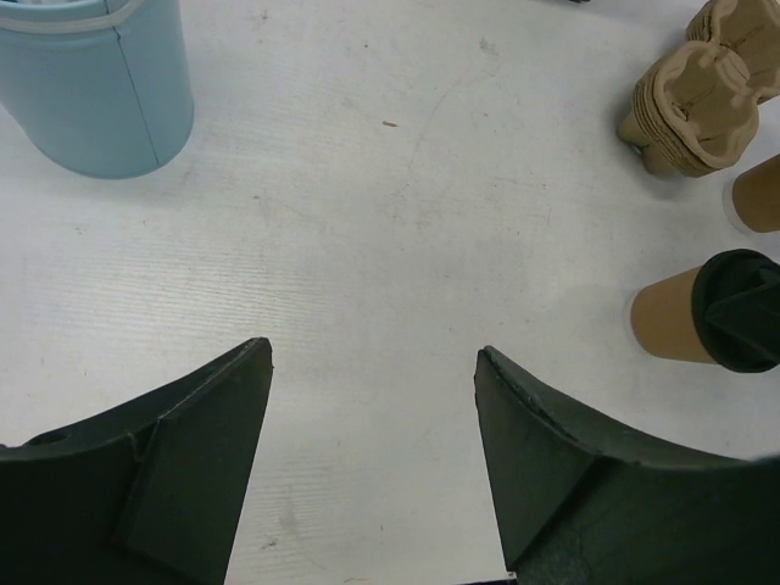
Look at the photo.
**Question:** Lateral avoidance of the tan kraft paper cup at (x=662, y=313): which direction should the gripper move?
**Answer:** left

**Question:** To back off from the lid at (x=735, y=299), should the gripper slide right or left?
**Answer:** left

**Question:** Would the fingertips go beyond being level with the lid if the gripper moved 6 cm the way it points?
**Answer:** no

